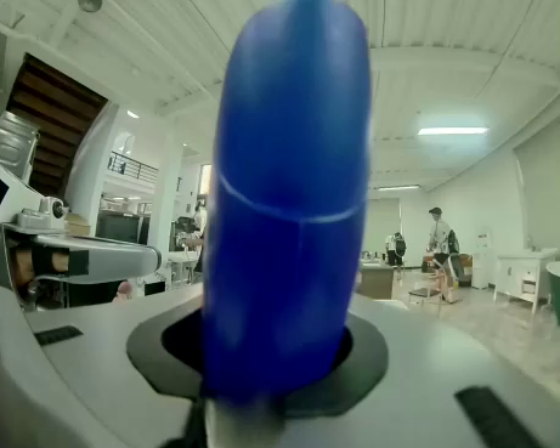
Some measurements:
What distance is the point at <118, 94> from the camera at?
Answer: 134.2 centimeters
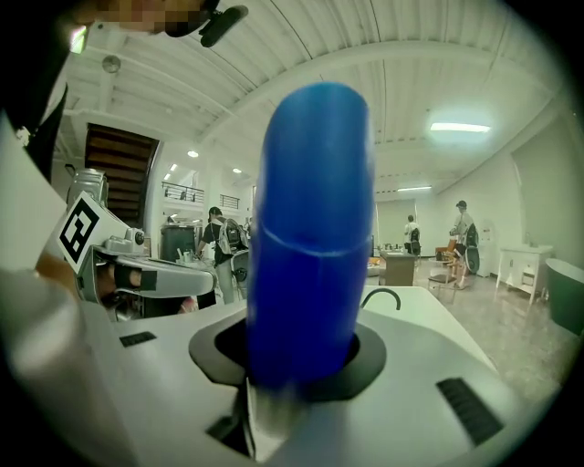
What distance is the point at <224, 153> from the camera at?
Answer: 244.2 centimeters
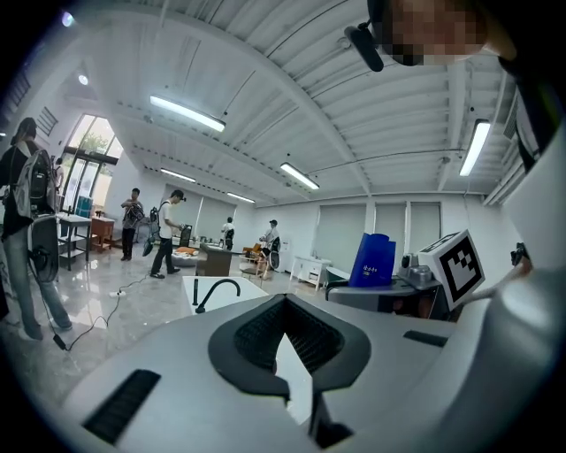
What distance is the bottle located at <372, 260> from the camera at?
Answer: 14.9 centimeters
